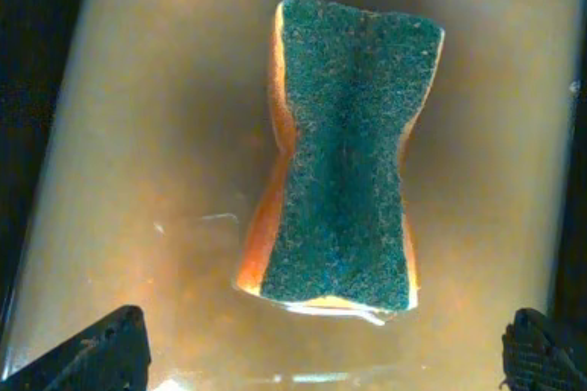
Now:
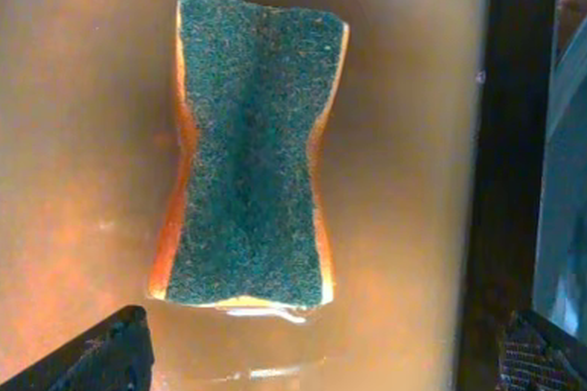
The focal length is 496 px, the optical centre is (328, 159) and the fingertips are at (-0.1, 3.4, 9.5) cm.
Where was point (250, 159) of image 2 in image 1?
[343, 161]
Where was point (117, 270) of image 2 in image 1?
[208, 263]
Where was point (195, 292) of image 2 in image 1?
[289, 290]
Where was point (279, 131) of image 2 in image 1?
[371, 134]
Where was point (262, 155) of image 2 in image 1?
[354, 158]
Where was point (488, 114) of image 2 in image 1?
[582, 125]
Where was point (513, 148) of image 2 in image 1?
out of view
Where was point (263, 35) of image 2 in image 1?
[360, 39]
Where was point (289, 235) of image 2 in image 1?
[378, 238]
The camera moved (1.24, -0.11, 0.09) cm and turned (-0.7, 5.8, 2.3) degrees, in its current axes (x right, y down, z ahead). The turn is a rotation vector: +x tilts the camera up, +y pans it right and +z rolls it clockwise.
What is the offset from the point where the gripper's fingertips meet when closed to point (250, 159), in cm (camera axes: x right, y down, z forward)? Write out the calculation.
In image 1: (343, 161)
Lens distortion: small
With the camera's turn undone = (343, 161) rotated by (0.7, -5.8, -2.3) degrees = (293, 155)
Parallax in x = 293 - 250 = 43 px
Pixels from centre = 293 - 328 = -35 px
Depth = (focal length * move right - pixels from centre * move ahead) / parallax = (496 * 1.24 - (-35) * 0.09) / 43 = (615.04 - (-3.15)) / 43 = 618.19 / 43 = 14.4 cm
Right of the camera = (x - centre x) * depth / focal length = (250 - 328) * 14.4 / 496 = -2.3 cm
Down from the camera = (y - centre y) * depth / focal length = (159 - 159) * 14.4 / 496 = 0.0 cm
Offset = (right, down, depth) - fingertips = (-2.3, 0.0, 14.4) - (-0.1, 3.4, 9.5) = (-2.2, -3.4, 4.9) cm
Between the fingers? no
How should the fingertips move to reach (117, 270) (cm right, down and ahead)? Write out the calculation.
In image 1: (208, 263)
Lens distortion: small
With the camera's turn undone = (208, 263) rotated by (0.7, -5.8, -2.3) degrees = (158, 266)
Parallax in x = 158 - 117 = 41 px
Pixels from centre = 158 - 328 = -170 px
Depth = (focal length * move right - pixels from centre * move ahead) / parallax = (496 * 1.24 - (-170) * 0.09) / 41 = (615.04 - (-15.3)) / 41 = 630.34 / 41 = 15.4 cm
Right of the camera = (x - centre x) * depth / focal length = (117 - 328) * 15.4 / 496 = -6.6 cm
Down from the camera = (y - centre y) * depth / focal length = (270 - 159) * 15.4 / 496 = 3.4 cm
Offset = (right, down, depth) - fingertips = (-6.6, 3.4, 15.4) - (-0.1, 3.4, 9.5) = (-6.5, 0.0, 5.9) cm
Between the fingers? no
